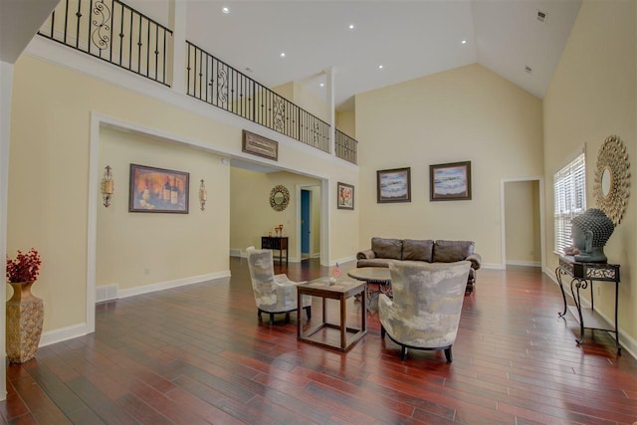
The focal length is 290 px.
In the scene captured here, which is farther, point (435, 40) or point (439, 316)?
point (435, 40)

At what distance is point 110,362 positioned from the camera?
247 cm

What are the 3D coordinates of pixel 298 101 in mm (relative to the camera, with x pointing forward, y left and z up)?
(8539, 604, 3302)

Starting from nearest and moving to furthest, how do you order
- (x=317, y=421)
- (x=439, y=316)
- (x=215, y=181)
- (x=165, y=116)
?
(x=317, y=421) → (x=439, y=316) → (x=165, y=116) → (x=215, y=181)

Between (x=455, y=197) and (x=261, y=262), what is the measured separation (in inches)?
250

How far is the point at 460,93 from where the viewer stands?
7.89 metres

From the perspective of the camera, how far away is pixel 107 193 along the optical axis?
4449 millimetres

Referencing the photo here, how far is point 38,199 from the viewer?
2.82m

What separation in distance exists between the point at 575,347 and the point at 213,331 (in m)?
3.65

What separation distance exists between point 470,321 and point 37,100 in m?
5.27

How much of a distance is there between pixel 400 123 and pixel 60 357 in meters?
8.72

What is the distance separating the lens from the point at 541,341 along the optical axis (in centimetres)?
291

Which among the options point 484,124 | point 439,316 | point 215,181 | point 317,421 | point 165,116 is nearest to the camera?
point 317,421

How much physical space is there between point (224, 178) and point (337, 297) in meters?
4.46

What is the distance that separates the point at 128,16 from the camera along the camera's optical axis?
5867mm

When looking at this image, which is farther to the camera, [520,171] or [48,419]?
[520,171]

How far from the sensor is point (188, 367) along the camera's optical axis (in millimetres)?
2402

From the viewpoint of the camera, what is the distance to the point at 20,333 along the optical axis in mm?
2453

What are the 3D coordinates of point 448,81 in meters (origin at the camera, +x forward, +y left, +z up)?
(8.05, -3.63, 3.67)

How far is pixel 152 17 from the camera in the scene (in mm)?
5891

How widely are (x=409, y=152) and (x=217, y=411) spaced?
318 inches

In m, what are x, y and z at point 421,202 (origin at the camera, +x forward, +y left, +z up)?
(8.32, -2.97, 0.29)

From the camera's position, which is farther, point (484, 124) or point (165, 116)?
point (484, 124)
